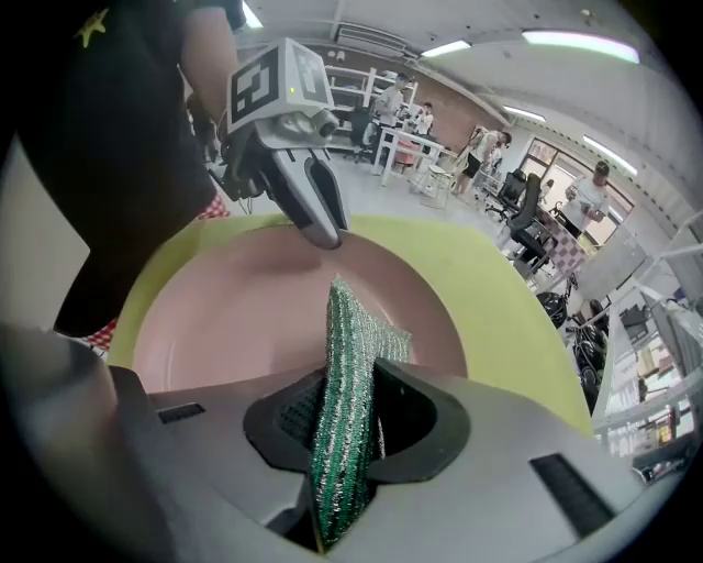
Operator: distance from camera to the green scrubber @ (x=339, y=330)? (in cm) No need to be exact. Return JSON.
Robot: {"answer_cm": 9}
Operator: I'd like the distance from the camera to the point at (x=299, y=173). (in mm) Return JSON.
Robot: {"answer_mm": 124}
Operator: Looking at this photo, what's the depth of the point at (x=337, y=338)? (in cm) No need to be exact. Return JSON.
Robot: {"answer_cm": 9}
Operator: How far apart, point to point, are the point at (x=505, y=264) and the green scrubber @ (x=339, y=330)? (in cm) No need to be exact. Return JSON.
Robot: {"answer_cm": 37}
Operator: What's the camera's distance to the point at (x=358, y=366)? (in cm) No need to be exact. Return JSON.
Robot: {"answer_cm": 8}
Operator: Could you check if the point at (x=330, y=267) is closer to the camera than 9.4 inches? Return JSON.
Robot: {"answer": true}
